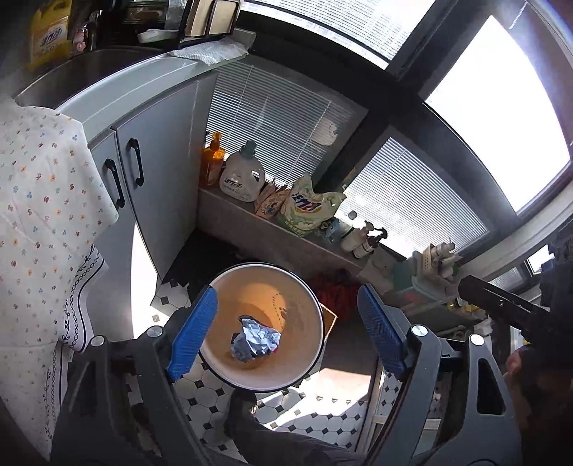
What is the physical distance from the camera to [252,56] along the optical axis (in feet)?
1.650

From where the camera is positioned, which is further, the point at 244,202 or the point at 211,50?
the point at 244,202

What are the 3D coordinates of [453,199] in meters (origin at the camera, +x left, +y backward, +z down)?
(-0.645, -0.661, -0.116)

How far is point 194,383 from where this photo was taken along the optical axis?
2.435 feet

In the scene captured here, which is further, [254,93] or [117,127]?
[254,93]

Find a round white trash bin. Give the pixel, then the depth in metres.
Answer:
(315, 344), 0.378 metres

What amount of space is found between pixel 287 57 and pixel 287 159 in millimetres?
380

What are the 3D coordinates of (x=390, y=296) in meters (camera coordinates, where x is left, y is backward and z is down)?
(-0.531, -0.995, 0.343)

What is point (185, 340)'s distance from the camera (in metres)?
0.075

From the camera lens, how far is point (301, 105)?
61.0cm

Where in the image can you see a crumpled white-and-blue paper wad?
(256, 341)

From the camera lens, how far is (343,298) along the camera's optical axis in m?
0.990

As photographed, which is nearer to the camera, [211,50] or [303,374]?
[303,374]

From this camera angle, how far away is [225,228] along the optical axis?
0.996 m

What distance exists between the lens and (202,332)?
9.2cm

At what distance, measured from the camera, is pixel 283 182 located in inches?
34.40

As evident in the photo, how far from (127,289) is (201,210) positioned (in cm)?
50.7

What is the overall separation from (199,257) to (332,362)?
0.906 metres

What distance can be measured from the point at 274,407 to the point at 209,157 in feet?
3.708
